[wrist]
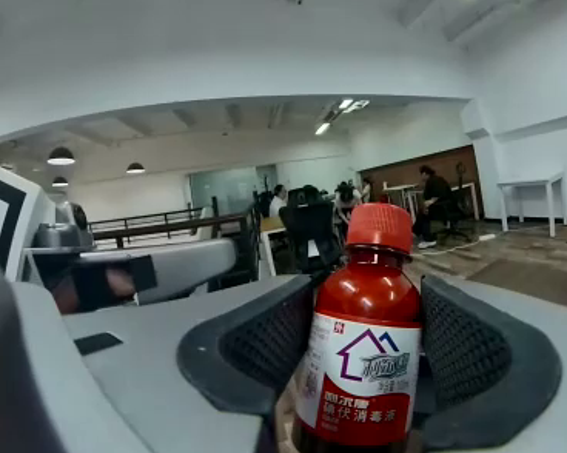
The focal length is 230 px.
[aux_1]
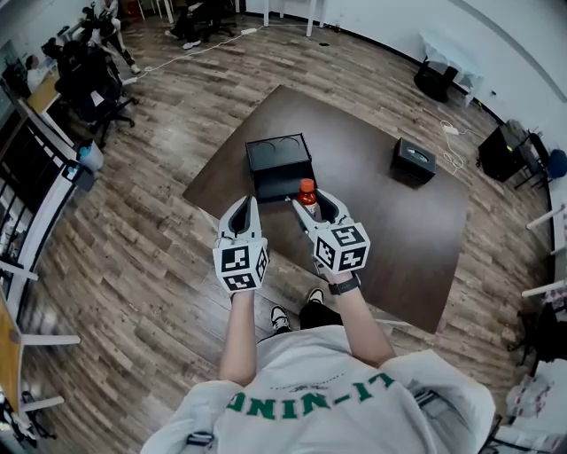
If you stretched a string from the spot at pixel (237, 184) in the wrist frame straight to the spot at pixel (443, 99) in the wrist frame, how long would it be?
6.12 m

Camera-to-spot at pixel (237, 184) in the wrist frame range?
7.36 m

